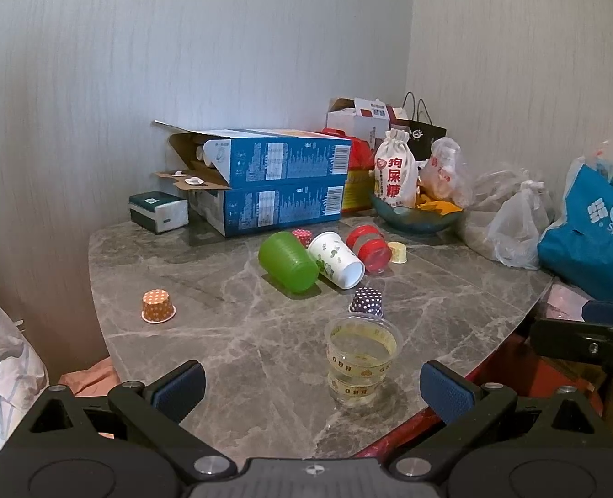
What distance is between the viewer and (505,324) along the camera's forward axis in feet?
1.527

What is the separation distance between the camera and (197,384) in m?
0.124

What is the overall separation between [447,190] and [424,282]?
30.5 centimetres

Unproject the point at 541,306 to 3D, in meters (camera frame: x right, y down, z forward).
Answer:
(0.535, 0.116, 0.633)

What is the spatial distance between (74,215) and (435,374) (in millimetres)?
833

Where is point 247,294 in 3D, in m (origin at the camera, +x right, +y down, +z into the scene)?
(-0.088, 0.066, 0.499)

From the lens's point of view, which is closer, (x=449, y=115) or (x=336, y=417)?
(x=336, y=417)

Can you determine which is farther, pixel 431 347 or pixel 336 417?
pixel 431 347

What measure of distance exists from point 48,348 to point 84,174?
47.7 cm

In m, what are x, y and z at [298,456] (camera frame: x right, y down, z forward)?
(-0.008, 0.179, 0.256)

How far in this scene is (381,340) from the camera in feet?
1.050

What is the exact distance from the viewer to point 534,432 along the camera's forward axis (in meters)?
0.058

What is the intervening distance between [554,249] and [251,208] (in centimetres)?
68.1

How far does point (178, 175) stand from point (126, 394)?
2.388ft

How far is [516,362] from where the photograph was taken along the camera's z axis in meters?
0.661

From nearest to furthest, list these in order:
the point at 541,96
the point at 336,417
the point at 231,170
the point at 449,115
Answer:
1. the point at 336,417
2. the point at 231,170
3. the point at 541,96
4. the point at 449,115

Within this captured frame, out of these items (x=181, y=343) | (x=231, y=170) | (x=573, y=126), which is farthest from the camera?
(x=573, y=126)

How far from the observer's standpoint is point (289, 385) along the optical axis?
1.100ft

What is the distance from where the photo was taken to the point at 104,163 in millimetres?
688

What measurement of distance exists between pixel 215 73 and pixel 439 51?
0.814 meters

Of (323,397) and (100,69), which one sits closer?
(323,397)

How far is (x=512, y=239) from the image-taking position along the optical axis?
26.60 inches

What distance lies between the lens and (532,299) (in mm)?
546
